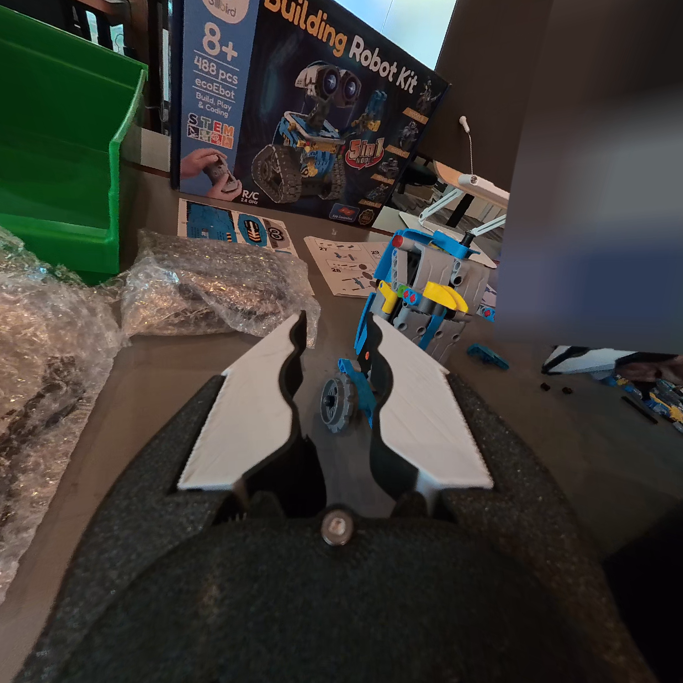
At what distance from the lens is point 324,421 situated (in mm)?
194

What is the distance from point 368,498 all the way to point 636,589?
0.595ft

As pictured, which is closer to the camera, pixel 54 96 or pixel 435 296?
pixel 435 296

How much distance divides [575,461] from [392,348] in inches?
11.44

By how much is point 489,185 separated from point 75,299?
1.898ft

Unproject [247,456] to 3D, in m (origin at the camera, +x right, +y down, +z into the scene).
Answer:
(-0.022, 0.027, 0.068)

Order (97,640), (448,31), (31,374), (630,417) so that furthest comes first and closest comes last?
(448,31)
(630,417)
(31,374)
(97,640)

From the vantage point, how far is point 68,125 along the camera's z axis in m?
0.324

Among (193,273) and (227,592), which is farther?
(193,273)

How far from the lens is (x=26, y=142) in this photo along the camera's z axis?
30.7cm

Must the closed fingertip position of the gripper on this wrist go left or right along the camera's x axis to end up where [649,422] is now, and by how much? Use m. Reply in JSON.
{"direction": "right", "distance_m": 0.425}

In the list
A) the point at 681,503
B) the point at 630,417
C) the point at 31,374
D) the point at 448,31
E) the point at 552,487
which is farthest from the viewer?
the point at 448,31

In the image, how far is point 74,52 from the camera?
28.9 cm

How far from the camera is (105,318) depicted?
0.166 m

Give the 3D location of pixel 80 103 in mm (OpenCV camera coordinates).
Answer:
(-285, -260, 313)

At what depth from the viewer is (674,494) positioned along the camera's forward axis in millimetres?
298

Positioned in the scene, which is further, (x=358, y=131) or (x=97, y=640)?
(x=358, y=131)

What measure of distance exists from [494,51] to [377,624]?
0.655 metres

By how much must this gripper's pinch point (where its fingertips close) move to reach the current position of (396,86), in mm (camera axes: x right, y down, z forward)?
(69, -306, 208)

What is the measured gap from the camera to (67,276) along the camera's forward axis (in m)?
0.165

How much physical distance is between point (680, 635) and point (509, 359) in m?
0.257

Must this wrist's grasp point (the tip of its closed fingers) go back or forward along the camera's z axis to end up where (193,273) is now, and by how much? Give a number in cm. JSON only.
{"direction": "forward", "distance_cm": 3.7}

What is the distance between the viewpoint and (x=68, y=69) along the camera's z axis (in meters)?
0.294

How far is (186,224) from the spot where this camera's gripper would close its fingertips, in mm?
260

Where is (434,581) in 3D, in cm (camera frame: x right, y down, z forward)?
(1.5, 3.8, 4.5)

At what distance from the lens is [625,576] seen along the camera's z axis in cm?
18.9

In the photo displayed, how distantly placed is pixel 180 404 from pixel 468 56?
1.963 feet
